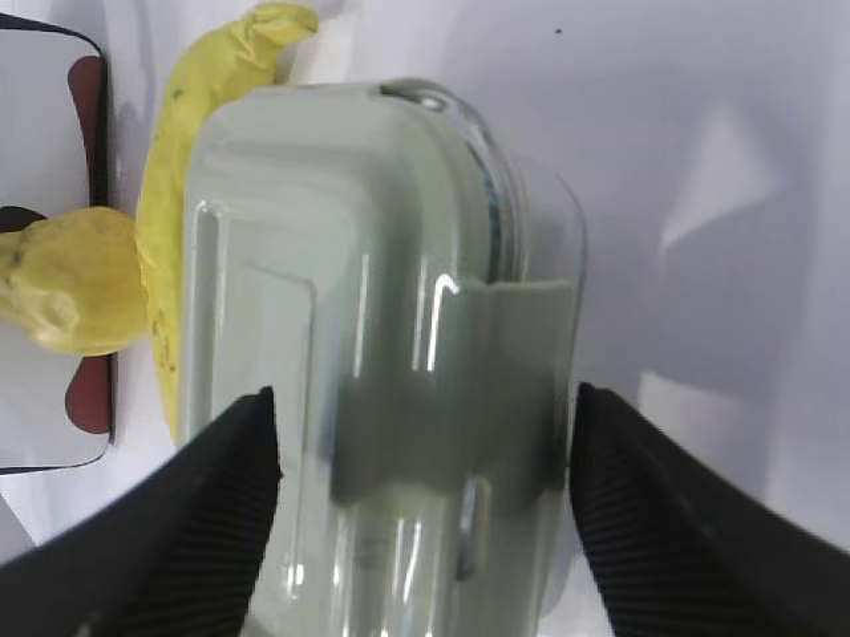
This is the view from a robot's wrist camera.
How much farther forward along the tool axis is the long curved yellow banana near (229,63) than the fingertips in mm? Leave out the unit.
138

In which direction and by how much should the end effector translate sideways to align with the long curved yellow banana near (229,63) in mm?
left by 63

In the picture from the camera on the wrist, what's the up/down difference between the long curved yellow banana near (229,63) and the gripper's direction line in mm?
up by 53

